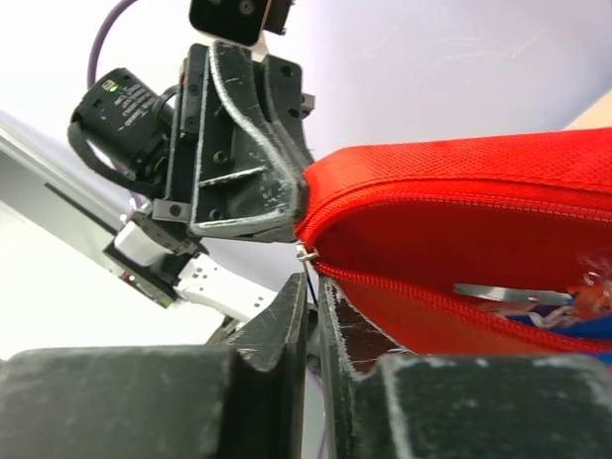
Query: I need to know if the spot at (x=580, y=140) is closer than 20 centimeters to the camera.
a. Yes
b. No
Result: a
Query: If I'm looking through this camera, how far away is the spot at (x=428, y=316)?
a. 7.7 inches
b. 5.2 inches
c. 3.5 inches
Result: b
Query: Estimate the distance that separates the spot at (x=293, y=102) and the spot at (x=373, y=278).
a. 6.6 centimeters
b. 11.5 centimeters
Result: b
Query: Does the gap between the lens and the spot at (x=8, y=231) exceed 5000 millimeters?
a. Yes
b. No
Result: b
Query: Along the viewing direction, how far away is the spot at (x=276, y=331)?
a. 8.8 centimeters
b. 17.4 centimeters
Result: a
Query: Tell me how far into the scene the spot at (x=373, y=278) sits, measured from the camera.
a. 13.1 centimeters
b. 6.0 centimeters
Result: a
